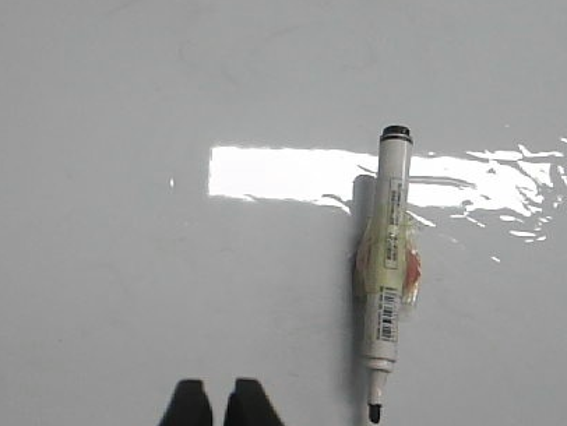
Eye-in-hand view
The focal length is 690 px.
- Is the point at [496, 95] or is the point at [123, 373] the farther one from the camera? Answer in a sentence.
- I'd go with the point at [496, 95].
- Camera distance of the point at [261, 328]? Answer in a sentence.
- The camera is 313 mm from the point at [261, 328].
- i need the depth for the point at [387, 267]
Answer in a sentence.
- I'd say 313 mm.
